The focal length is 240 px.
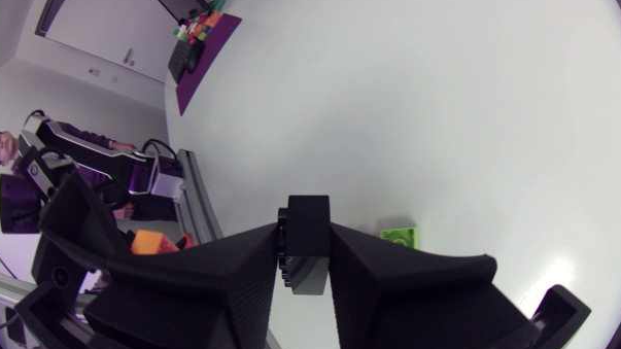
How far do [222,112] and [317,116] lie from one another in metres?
0.259

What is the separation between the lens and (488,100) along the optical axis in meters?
0.166

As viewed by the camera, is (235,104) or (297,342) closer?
(297,342)

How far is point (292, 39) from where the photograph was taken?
362 millimetres

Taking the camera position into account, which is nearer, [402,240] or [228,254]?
[228,254]

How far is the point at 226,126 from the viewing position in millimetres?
432

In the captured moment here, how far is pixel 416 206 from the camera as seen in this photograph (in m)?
0.198

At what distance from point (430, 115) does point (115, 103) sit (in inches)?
111.15

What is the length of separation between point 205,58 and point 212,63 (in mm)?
91

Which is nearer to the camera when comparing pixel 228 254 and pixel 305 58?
pixel 228 254

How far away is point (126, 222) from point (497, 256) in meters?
1.689

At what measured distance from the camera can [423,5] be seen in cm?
21.9

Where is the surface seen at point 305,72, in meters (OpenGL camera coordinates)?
(-0.007, 0.150, -0.323)

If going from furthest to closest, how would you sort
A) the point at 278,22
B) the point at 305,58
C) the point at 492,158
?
the point at 278,22
the point at 305,58
the point at 492,158

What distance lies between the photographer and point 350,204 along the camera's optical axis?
0.240 metres

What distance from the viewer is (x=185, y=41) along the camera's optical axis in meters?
0.848

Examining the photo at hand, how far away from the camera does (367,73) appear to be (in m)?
0.257

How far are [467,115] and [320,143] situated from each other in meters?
0.169

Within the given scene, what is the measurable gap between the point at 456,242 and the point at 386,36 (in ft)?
0.811

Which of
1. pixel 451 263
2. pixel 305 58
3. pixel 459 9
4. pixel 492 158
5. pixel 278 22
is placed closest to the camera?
pixel 451 263

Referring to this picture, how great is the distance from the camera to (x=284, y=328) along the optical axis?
0.842ft

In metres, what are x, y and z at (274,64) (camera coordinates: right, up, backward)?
(-0.063, 0.193, -0.376)

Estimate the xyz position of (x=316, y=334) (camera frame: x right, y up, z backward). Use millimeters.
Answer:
(8, -187, -229)
